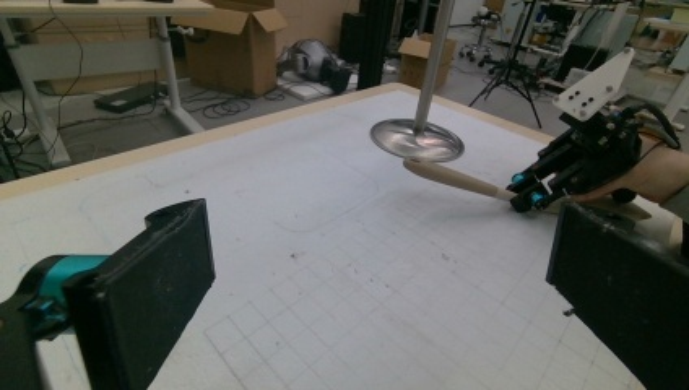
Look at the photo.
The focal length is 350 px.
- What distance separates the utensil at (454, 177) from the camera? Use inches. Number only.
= 15.8
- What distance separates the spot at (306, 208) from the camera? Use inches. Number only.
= 15.2
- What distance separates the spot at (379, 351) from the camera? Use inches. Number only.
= 10.1
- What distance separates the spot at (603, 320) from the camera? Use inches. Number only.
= 2.9
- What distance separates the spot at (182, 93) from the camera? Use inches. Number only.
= 89.5
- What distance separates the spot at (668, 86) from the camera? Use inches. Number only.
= 127.1
